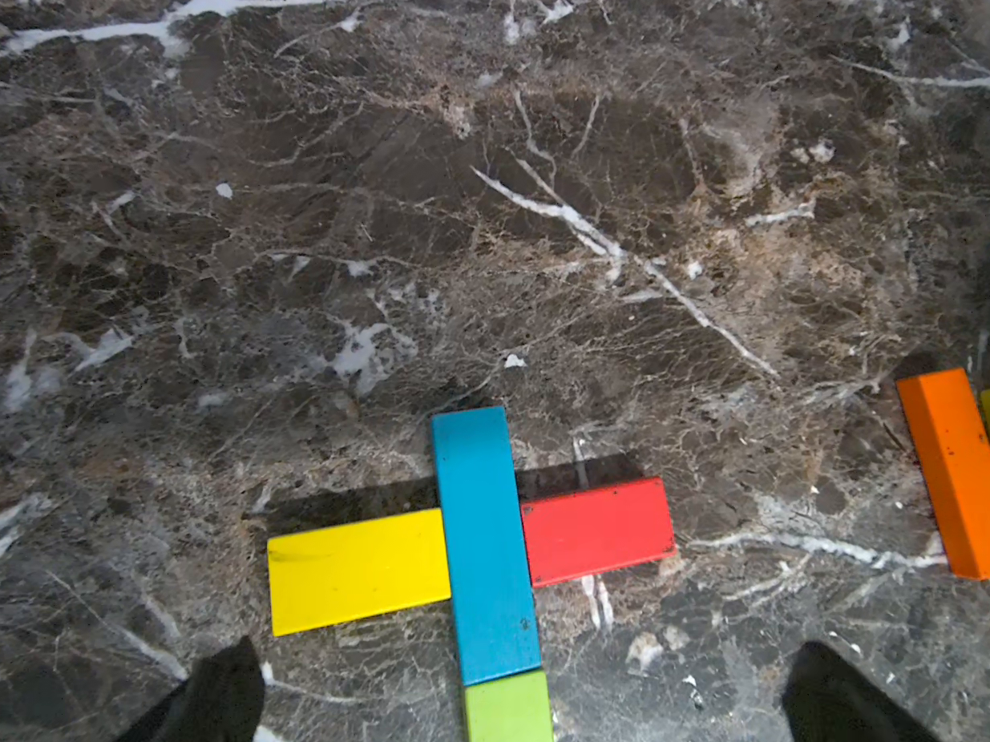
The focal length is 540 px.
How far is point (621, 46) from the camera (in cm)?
28.1
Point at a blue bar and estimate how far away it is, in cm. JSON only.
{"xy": [491, 611], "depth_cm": 19.4}
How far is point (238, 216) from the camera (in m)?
0.220
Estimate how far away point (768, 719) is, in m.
0.222
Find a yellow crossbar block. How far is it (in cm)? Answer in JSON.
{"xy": [369, 568], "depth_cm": 18.8}
